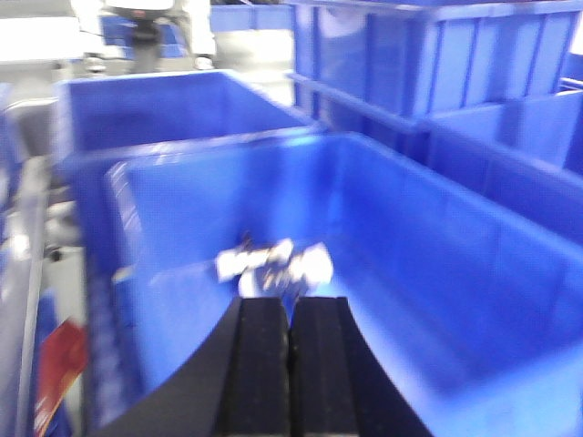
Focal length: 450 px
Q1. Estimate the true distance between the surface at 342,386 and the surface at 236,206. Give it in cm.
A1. 50.9

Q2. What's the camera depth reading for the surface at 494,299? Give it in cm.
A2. 42.0

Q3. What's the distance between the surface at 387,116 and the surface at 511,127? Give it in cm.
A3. 22.6

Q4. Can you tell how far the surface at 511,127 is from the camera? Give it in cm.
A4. 75.6

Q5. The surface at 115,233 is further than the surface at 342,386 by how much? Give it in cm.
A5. 50.6

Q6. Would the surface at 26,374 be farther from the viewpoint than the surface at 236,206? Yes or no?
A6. No.

